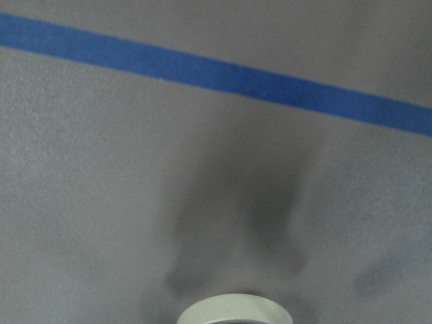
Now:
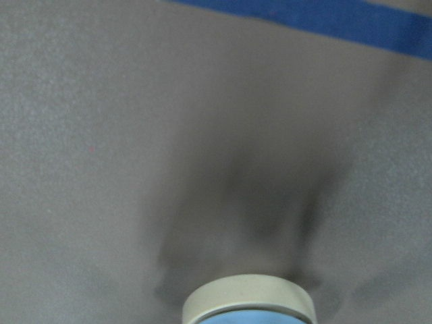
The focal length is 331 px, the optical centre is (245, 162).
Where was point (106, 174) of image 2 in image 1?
[112, 202]
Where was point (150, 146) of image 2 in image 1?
[151, 178]
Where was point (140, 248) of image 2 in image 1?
[139, 268]
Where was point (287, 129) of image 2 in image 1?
[267, 164]
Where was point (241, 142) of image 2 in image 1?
[228, 175]
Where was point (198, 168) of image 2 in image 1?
[192, 197]
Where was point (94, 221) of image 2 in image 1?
[99, 243]
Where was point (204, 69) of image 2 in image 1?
[197, 116]
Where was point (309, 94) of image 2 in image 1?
[285, 135]
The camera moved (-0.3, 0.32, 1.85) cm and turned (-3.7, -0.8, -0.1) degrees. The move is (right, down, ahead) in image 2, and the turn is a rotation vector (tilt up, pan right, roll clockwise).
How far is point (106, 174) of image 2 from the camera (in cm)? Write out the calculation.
Match in image 1: (112, 202)
Lens distortion: small
Without the rotation = (112, 202) rotated by (3.7, 0.8, 0.1) degrees = (118, 180)
Disparity in x = 118 − 106 = 12 px
Pixels from centre = 118 − 245 = -127 px
Depth = (focal length × move right − pixels from centre × move ahead) ÷ disparity = (331 × (-0.3) − (-127) × 1.85) ÷ 12 = (-99.3 − (-234.95)) ÷ 12 = 135.65 ÷ 12 = 11.3 cm
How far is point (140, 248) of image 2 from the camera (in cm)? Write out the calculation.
Match in image 1: (139, 268)
Lens distortion: small
Without the rotation = (139, 268) rotated by (3.7, 0.8, 0.1) degrees = (146, 244)
Disparity in x = 146 − 140 = 6 px, too small to triangulate
Depth by eye ≈ 13.3 cm
